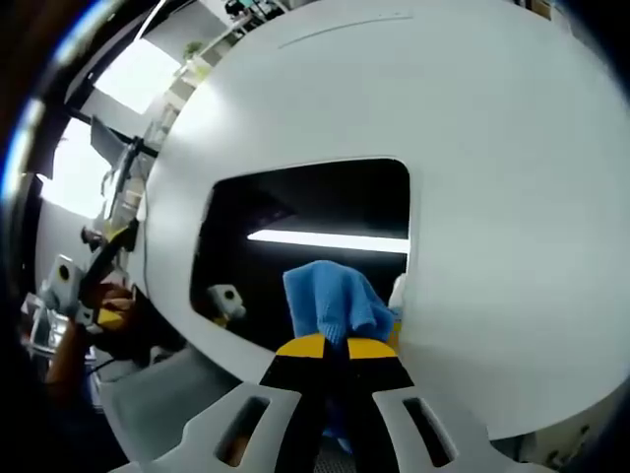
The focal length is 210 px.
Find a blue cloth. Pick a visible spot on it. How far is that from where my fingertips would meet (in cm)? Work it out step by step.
Where the fingertips would meet: at (343, 326), depth: about 12.8 cm
Blue cloth: at (333, 301), depth: about 10.6 cm
Forward = object depth - fingertip depth = 10.6 - 12.8 = -2.2 cm
Right of the fingertips: about -0.8 cm
Down from the fingertips: about -2.4 cm
Distance = sqrt(forward^2 + right^2 + down^2) = sqrt((-2.2)^2 + (-0.8)^2 + (-2.4)^2) = 3.4 cm
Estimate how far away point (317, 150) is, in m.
0.18
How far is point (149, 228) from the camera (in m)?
0.34
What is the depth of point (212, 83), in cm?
43.4
